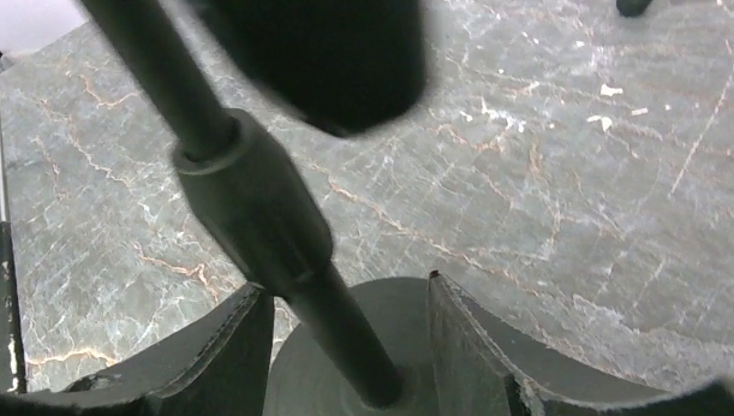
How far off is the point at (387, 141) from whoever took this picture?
31.1cm

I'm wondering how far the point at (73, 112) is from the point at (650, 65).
44.2cm

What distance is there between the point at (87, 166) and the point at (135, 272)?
13.4cm

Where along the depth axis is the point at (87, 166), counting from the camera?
39.0cm

